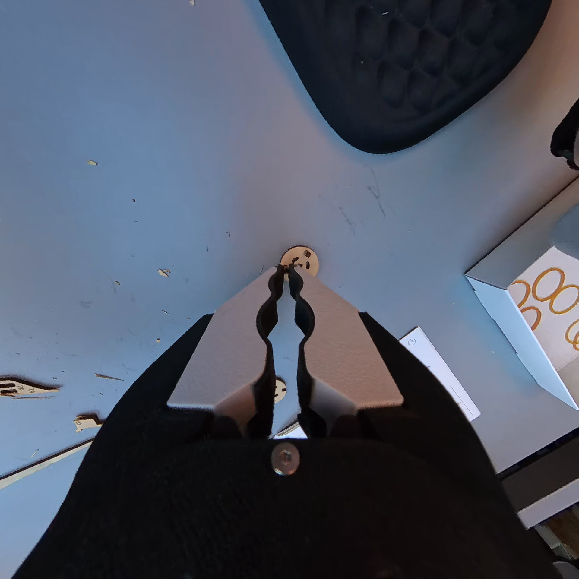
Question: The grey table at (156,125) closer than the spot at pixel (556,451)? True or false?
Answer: true

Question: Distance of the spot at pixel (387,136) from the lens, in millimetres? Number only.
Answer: 131

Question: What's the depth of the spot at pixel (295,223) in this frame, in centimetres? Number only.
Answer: 15.4

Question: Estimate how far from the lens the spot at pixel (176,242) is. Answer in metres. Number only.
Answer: 0.147

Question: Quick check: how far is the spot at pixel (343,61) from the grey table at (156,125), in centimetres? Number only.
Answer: 9.7

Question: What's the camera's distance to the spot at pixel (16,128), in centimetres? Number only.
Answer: 11.8

